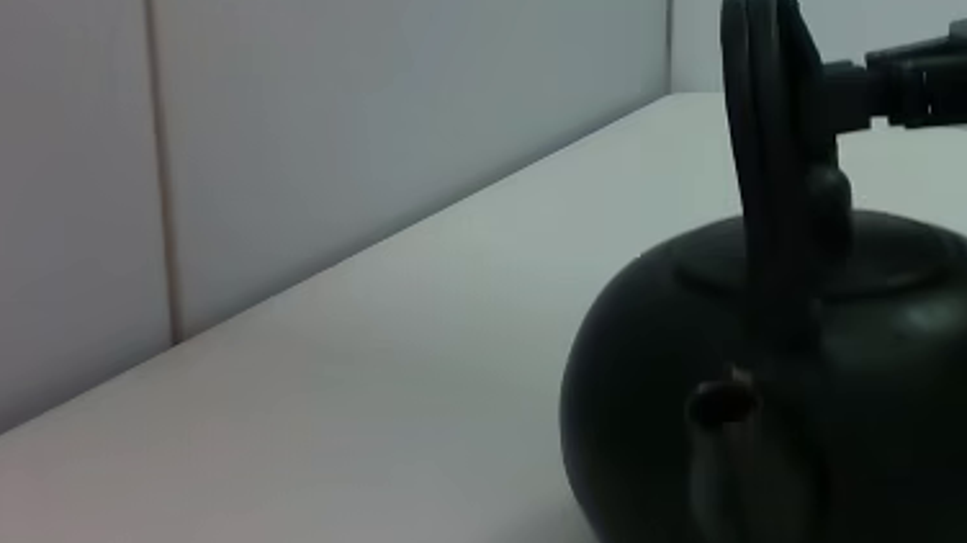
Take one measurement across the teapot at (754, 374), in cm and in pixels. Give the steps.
Physical size ~ 12.0 cm
Edge pixels: (584, 515), (936, 226)
Size in the image = sqrt((936 - 584)**2 + (515 - 226)**2) = 455 px
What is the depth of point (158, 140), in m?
0.532
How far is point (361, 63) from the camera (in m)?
0.627
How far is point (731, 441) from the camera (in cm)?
34.7
